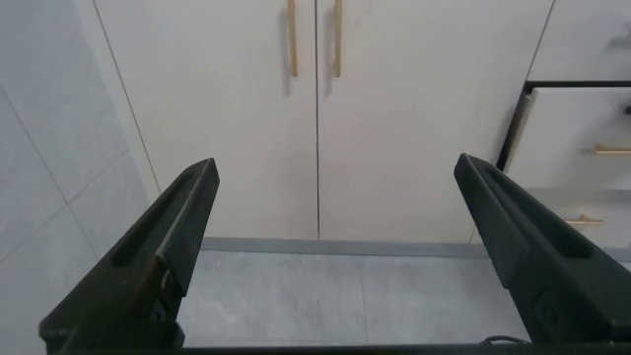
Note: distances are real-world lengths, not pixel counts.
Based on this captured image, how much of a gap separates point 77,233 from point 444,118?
0.73 meters

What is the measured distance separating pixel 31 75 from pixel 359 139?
56.6 centimetres

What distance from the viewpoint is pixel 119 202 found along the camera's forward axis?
0.68 meters

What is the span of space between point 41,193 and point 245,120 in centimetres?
36.2

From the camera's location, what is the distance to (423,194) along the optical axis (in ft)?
2.55

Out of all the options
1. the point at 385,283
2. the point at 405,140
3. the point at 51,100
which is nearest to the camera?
the point at 51,100

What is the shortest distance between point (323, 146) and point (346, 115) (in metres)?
0.09

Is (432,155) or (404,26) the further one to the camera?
(432,155)

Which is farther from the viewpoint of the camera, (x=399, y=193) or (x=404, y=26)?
(x=399, y=193)

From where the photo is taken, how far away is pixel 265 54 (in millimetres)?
596

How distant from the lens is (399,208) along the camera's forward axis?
805mm

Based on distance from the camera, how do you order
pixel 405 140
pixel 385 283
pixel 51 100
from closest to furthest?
pixel 51 100 → pixel 405 140 → pixel 385 283

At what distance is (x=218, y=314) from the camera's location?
0.82 metres

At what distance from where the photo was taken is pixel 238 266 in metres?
0.93

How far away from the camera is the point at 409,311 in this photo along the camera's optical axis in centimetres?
82.5

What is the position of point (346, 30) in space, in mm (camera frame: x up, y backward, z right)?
(271, -568, 58)

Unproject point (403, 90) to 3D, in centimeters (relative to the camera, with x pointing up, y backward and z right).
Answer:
(18.2, -62.8, 17.6)

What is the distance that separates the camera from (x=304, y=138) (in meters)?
0.70

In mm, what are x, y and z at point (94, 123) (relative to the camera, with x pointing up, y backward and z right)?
(113, -605, -412)

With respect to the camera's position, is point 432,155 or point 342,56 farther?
point 432,155

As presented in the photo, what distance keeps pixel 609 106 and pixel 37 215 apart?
3.463 feet

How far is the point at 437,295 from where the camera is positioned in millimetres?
858

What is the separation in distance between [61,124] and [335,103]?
0.48 metres
